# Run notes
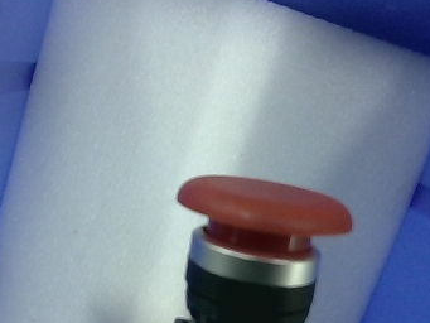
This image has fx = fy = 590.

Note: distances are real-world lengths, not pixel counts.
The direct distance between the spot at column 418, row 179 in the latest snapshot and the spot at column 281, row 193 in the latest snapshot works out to 14.1 centimeters.
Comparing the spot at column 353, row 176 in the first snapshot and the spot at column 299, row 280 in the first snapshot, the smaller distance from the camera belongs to the spot at column 299, row 280 in the first snapshot.
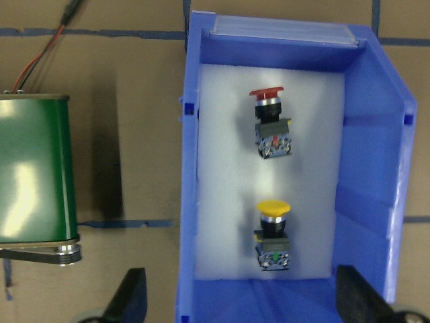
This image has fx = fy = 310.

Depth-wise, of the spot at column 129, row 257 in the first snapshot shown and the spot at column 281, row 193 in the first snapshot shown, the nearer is the spot at column 281, row 193 in the first snapshot shown.
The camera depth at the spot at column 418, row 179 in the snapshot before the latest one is 26.8 centimeters.
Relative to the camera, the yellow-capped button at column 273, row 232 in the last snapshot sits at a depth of 36.0 centimeters.
